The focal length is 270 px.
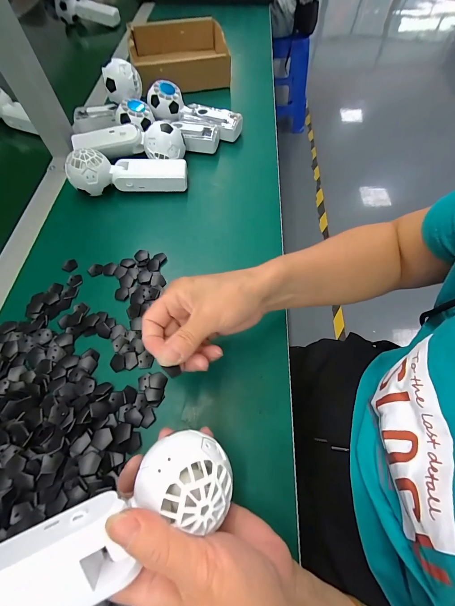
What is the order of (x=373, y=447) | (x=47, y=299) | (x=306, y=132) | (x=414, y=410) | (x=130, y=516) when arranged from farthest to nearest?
(x=306, y=132) → (x=47, y=299) → (x=373, y=447) → (x=414, y=410) → (x=130, y=516)

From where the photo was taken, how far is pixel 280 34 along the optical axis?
1.39 metres

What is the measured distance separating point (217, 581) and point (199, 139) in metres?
0.52

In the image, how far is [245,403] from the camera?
0.919 feet

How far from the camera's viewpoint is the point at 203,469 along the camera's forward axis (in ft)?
0.54

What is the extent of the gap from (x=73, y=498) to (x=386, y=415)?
272mm

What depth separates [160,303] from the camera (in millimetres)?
231

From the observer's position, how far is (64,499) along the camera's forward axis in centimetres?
22.2

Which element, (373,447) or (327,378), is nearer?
(373,447)

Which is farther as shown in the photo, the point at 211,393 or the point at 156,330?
the point at 211,393

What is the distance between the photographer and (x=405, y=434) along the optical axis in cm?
21.1

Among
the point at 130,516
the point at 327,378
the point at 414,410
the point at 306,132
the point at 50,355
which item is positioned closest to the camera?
the point at 130,516

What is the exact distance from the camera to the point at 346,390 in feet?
1.17

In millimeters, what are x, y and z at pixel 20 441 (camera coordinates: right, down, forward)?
(-189, 126, 247)

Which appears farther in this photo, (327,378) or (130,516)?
(327,378)

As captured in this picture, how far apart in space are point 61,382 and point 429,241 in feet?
1.26

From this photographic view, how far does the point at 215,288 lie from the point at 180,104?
1.403 feet

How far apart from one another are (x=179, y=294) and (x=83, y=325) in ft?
0.51

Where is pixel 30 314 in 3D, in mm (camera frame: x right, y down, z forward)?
(-233, 14, 320)

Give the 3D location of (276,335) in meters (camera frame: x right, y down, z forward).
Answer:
(0.058, 0.038, 0.317)

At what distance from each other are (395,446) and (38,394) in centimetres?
33.3

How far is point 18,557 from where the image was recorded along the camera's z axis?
141mm

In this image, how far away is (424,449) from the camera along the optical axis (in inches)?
7.62
